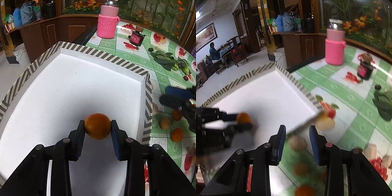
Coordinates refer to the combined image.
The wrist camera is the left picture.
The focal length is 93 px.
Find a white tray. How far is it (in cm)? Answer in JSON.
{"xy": [66, 84], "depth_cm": 16.7}
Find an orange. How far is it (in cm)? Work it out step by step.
Pixel: (97, 126)
Edge pixels: (84, 126), (111, 126)
Apparent size = 111 - 84 = 27 px
Physical size ≈ 3.2 cm
Distance from the camera = focal length * physical size / apparent size = 93 * 3.2 / 27 = 11.0 cm
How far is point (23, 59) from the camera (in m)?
1.132
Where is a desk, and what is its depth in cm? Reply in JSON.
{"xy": [159, 70], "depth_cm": 25.9}
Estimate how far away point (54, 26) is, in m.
0.863
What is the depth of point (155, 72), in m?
0.247
